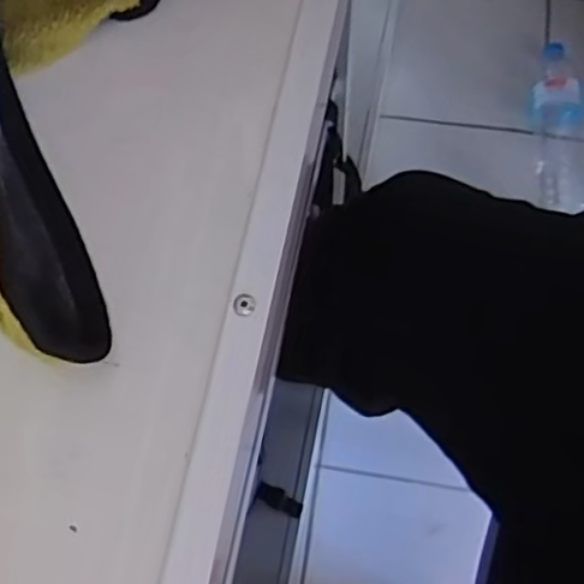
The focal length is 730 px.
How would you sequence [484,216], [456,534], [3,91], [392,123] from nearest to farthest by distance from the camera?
1. [3,91]
2. [484,216]
3. [456,534]
4. [392,123]

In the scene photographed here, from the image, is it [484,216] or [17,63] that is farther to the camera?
[484,216]

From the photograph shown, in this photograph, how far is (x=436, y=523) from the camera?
99.4cm

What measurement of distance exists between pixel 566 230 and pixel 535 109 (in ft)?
2.043

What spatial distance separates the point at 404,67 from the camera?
1180 mm

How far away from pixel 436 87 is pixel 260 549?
769 millimetres

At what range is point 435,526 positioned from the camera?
99.2 centimetres

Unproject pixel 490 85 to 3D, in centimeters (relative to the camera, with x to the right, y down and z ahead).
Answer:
(33.1, -34.3, 119.8)

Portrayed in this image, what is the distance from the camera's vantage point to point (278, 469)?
0.922m

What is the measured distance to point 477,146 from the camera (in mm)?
1140

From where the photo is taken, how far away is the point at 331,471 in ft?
3.378

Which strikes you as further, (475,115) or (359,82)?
(475,115)

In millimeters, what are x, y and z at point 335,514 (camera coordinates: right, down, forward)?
(59, 301, 1001)

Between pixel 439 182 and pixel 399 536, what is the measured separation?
578mm

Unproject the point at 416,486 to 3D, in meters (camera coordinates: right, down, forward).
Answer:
(0.172, 0.267, 1.020)

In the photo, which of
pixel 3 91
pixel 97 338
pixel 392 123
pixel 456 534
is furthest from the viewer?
pixel 392 123

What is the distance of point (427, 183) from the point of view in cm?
58.3

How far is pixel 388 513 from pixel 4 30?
88.7 centimetres

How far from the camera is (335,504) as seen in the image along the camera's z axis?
39.68 inches

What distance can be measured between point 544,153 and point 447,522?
1.876 ft

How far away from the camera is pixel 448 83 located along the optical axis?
119.4 cm

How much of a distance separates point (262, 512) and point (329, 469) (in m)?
0.169

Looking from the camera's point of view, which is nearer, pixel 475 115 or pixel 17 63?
pixel 17 63
